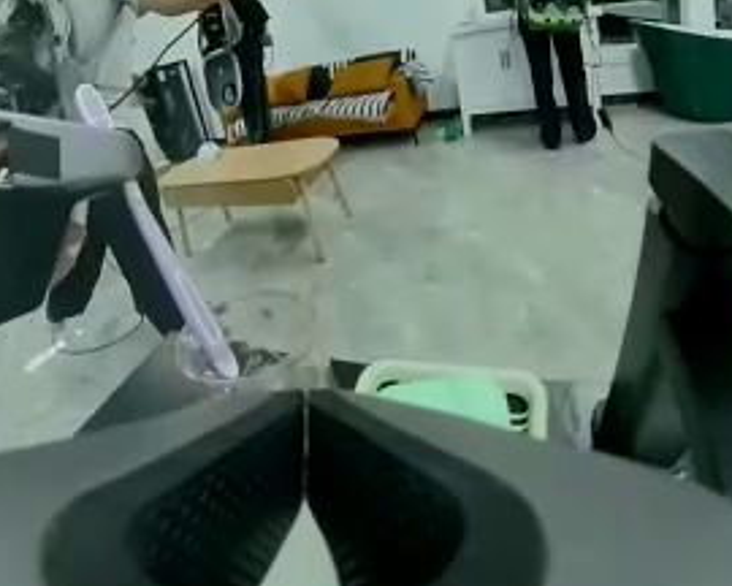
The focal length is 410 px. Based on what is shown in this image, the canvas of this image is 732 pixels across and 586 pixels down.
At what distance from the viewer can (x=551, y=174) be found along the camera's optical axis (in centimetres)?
210.6

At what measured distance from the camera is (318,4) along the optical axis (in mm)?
2877

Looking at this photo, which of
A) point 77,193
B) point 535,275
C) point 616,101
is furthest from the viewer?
point 616,101

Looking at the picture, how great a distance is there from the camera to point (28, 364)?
1.533 m

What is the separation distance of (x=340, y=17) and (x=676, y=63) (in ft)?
8.383

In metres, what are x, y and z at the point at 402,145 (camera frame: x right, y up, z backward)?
(0.291, 1.077, -2.897)

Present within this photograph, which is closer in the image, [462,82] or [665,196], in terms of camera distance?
[665,196]

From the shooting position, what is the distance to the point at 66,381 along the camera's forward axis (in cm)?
144.2

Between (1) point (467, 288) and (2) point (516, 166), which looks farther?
(2) point (516, 166)

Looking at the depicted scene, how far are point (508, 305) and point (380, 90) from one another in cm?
214.8

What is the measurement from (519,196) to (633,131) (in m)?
1.160

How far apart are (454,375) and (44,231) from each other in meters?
0.255

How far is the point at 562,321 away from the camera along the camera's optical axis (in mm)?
1332

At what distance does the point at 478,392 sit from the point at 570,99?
2.575m

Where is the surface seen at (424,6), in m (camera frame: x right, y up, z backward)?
(0.532, 2.222, -2.739)

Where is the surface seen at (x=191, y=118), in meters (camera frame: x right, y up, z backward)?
(-1.781, 1.742, -3.653)

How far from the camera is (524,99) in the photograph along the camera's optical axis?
2579mm

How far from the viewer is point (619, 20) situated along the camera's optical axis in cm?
252.0

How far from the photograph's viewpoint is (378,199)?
2.260 metres

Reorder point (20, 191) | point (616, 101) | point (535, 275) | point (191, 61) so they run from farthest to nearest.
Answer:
point (191, 61), point (616, 101), point (535, 275), point (20, 191)

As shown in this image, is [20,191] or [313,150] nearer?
[20,191]

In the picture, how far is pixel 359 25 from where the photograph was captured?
2.942 m

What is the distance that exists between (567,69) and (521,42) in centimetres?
43.3
